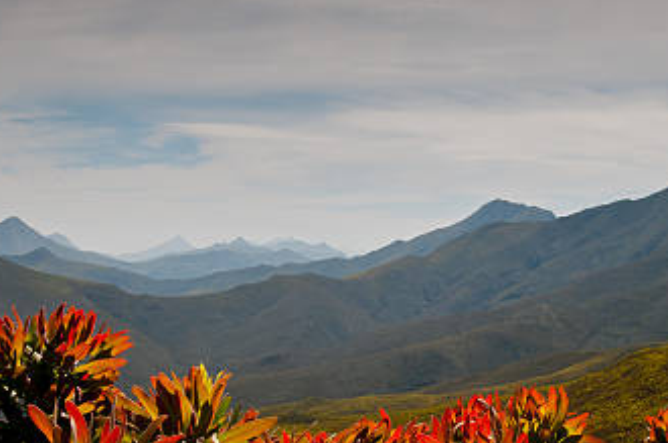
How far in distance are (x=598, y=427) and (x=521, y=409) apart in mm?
47772

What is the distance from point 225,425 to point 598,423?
51.5 metres

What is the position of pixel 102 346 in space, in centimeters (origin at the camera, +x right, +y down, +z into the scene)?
(-128, 70, 349)

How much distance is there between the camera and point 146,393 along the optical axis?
13.2 feet

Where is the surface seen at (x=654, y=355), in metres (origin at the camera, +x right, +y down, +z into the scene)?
(38.82, 16.25, 75.20)

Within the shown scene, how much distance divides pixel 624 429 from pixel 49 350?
1874 inches

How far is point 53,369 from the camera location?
3.26 m

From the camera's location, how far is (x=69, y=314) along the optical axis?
3.46m

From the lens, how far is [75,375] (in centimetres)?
330

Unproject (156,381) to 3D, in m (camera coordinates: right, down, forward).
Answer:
(-1.02, 0.93, 3.63)

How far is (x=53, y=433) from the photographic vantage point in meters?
2.40

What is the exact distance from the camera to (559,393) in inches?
165

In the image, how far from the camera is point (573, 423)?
4.07 metres

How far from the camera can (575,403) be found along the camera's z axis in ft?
212

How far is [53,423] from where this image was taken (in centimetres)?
252
